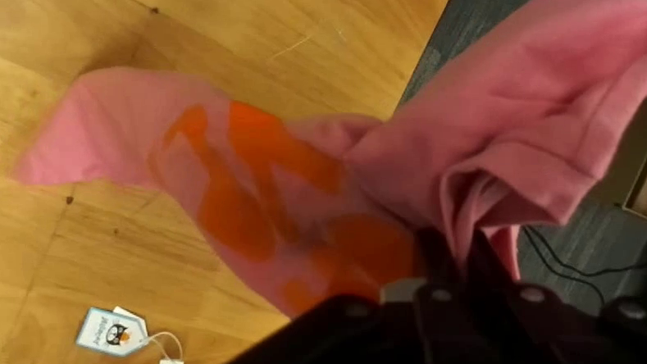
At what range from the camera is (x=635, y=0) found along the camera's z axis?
0.472ft

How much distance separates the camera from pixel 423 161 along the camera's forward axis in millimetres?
160

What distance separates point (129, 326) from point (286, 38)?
10.58 inches

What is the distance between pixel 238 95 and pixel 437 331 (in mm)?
403

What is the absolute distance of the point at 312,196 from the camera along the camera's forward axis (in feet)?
0.59

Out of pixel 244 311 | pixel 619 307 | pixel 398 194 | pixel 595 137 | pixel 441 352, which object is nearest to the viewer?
pixel 441 352

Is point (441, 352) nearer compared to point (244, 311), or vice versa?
point (441, 352)

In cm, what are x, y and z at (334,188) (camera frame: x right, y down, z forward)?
(0.4, 0.2, 17.9)

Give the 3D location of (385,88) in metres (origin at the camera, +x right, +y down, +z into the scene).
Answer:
(0.057, -0.085, 0.547)

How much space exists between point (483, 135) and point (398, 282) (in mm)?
46

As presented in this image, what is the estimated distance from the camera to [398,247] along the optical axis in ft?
0.54

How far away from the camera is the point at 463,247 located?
5.99 inches

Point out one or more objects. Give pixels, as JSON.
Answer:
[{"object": "cloth", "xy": [276, 192]}]

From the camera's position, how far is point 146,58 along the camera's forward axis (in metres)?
0.45

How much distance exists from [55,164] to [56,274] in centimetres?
9.0

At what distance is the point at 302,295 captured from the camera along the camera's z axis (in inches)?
6.88

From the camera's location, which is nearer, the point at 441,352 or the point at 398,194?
the point at 441,352

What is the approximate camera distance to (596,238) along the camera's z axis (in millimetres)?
2000
